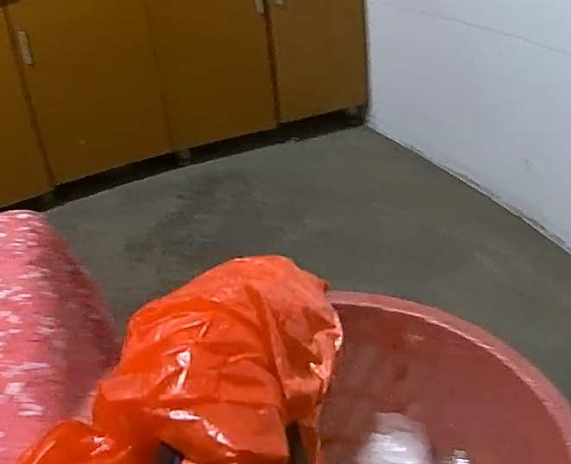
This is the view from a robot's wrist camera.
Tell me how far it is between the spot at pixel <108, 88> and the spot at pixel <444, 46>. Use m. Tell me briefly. About 1.02 m, straight-line.
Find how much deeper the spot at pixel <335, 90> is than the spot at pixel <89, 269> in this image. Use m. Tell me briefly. 0.57 m, approximately.
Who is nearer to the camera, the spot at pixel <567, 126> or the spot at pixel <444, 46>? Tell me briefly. Pretty sure it's the spot at pixel <567, 126>.
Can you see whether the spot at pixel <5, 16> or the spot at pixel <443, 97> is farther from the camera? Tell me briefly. The spot at pixel <443, 97> is the more distant one.
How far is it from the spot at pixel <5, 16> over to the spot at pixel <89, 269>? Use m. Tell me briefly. About 0.80 m, straight-line.
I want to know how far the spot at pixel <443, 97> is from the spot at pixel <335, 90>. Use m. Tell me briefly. About 0.45 m apart.
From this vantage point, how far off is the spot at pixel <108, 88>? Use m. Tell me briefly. Its depth is about 1.54 m.
